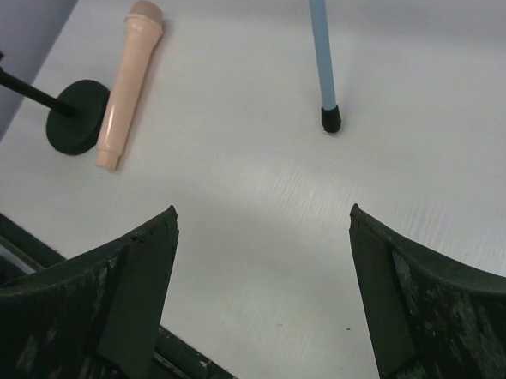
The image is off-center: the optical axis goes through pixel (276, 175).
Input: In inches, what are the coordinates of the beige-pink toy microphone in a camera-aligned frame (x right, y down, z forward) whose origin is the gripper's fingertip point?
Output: (-6.7, -8.8, 11.4)
